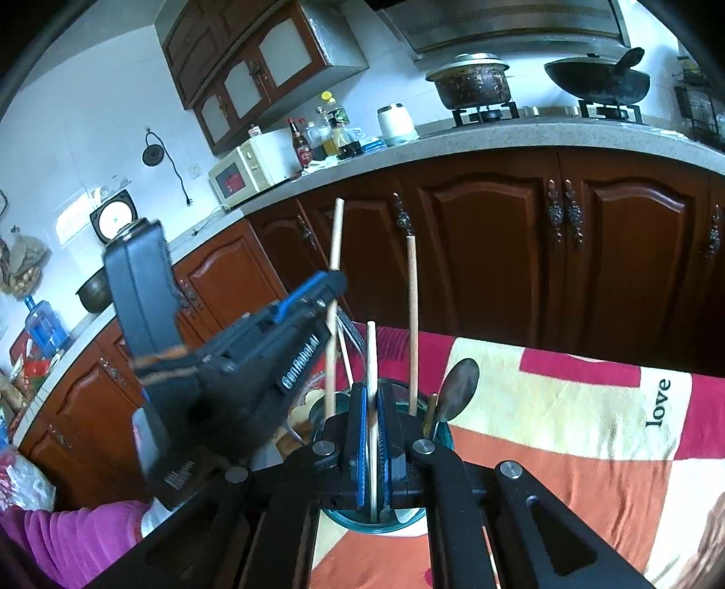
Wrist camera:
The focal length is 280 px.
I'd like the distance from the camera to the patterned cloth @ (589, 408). From the viewpoint of this photo, the patterned cloth @ (589, 408) is 228 millimeters away.
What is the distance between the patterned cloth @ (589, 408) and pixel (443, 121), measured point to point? The vector from the patterned cloth @ (589, 408) to pixel (443, 121) has a length of 1126 millimeters.
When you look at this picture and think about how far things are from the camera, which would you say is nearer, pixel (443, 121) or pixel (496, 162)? Comparing pixel (443, 121) with pixel (496, 162), the nearer to the camera is pixel (496, 162).
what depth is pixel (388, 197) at The z-distance from the camera to pixel (388, 197) is 700 millimeters.
